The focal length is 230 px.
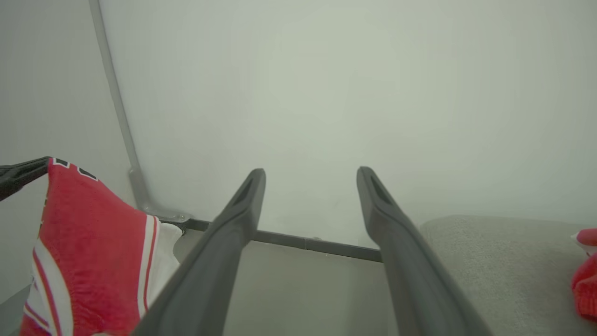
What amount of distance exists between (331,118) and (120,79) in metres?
0.700

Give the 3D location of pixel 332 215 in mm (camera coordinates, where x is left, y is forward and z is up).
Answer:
(-103, 731, -101)

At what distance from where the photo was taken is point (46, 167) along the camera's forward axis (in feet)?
0.621

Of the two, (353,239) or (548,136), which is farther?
(353,239)

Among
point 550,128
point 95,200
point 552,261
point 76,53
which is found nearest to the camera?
point 95,200

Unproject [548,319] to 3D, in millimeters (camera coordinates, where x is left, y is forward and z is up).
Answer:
(-229, 195, -126)

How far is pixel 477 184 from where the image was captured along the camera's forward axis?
1.893ft

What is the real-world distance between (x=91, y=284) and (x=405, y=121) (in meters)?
0.624

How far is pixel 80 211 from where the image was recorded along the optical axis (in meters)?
0.199

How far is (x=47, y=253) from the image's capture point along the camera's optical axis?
7.03 inches

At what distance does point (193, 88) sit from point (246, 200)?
0.714 metres

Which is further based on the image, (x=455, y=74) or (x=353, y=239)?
(x=353, y=239)

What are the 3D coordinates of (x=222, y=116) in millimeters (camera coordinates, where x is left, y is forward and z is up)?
(231, 686, 201)

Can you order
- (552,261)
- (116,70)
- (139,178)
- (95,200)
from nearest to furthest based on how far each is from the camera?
(95,200) < (552,261) < (116,70) < (139,178)

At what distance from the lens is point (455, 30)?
1.511 ft

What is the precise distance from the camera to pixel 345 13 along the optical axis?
50.2cm

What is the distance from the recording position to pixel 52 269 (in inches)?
7.03

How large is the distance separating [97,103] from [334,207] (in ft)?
2.701

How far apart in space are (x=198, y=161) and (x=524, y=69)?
0.883m

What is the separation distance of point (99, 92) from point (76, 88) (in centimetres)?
7.0

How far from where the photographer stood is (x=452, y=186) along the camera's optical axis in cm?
59.7

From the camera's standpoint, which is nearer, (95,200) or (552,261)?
(95,200)

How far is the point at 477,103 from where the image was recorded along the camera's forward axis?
0.505 metres
